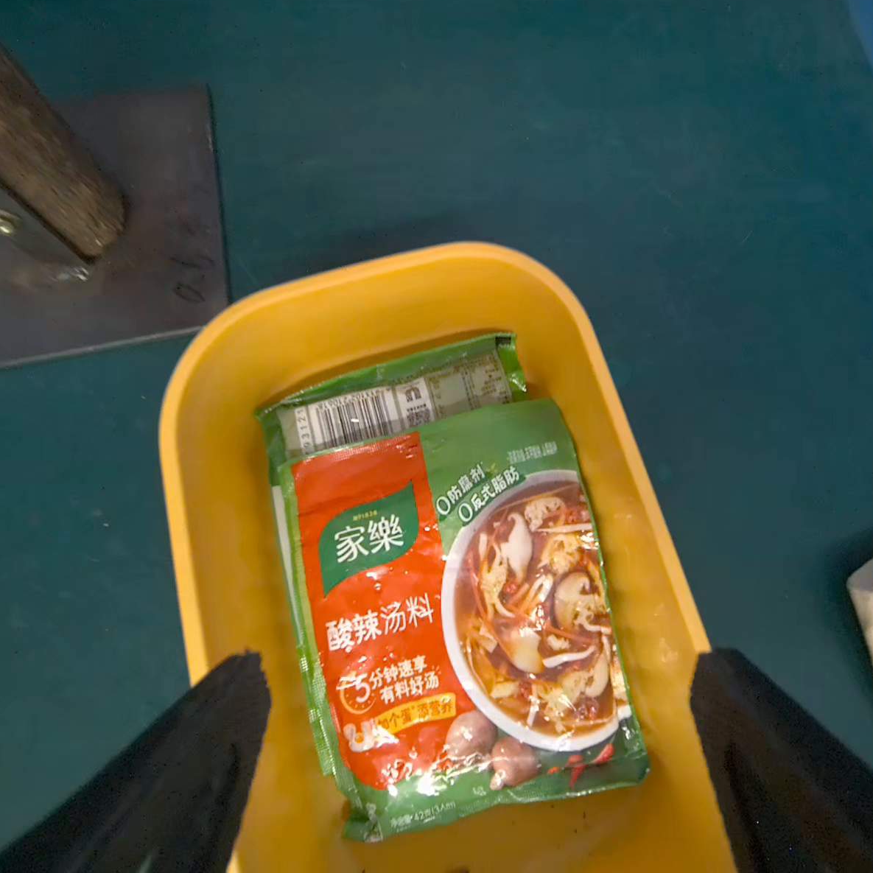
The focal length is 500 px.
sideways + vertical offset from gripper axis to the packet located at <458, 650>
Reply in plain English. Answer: Aligning the claw with the packet located at <458, 650> in the gripper's frame takes 0.6 cm left and 7.7 cm down.
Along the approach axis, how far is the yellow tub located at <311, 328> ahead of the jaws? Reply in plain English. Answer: About 13.4 cm along the axis.
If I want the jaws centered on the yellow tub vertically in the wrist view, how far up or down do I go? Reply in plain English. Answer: Offset is 2.3 cm up.
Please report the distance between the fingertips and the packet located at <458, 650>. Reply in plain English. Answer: The fingertips are 10.3 cm from the packet located at <458, 650>.
